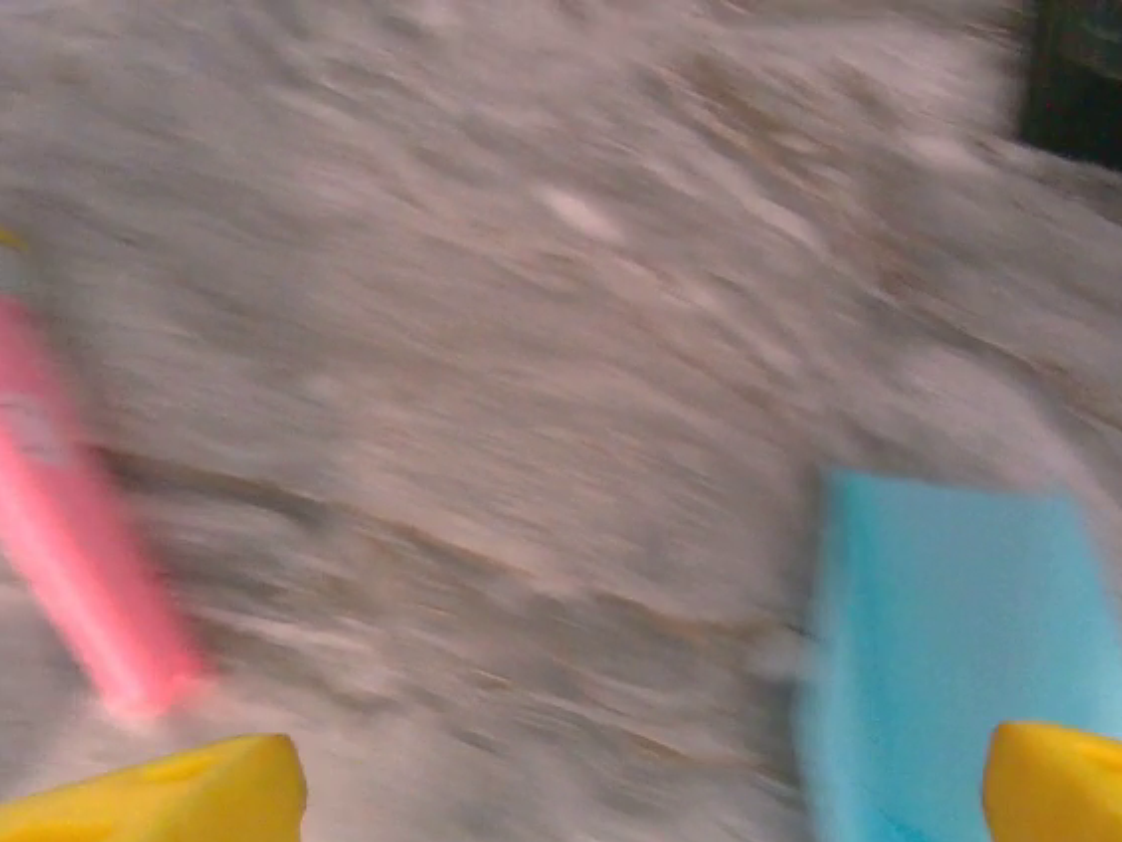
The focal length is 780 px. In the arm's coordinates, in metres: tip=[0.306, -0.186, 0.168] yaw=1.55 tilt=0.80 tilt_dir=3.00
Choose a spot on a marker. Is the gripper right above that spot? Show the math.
Marker: at (70, 540)
Where the gripper would land: (575, 766)
Error right in the picture ≈ -0.144 m
Error up in the picture ≈ 0.059 m
Picture right, in the arm's axes = (cos(yaw), sin(yaw)) = (cos(1.55), sin(1.55)) = (0.021, 1.000)
Picture up, in the arm's axes = (-sin(yaw), cos(yaw)) = (-1.000, 0.021)
Move = error right × picture right + error up × picture up = -0.144 × (0.021, 1.000) + 0.059 × (-1.000, 0.021) = (-0.062, -0.143) m
New position = tip + move = (0.306, -0.186) + (-0.062, -0.143) = (0.244, -0.329) m
Distance to move = √((-0.062)² + (-0.143)²) = 0.156 m
Lined up (within 0.02 m)? 0.156 ≥ 0.02, so no
